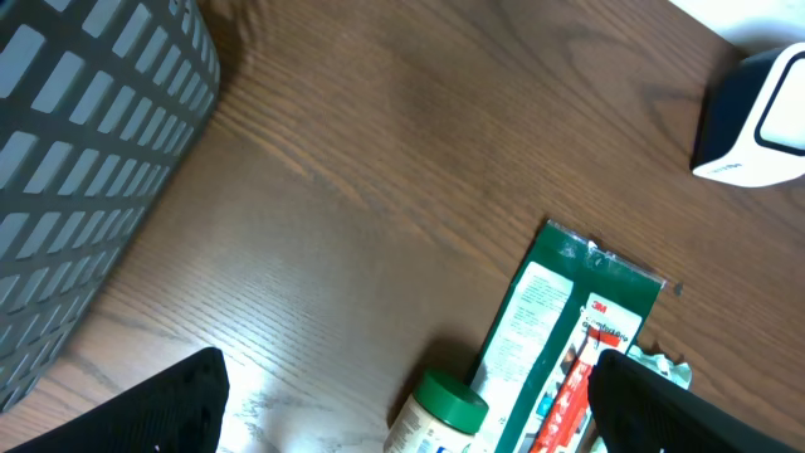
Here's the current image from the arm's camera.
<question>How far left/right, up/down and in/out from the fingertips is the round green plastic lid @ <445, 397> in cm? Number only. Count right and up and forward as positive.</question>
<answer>(3.5, -20.6, 17.3)</answer>
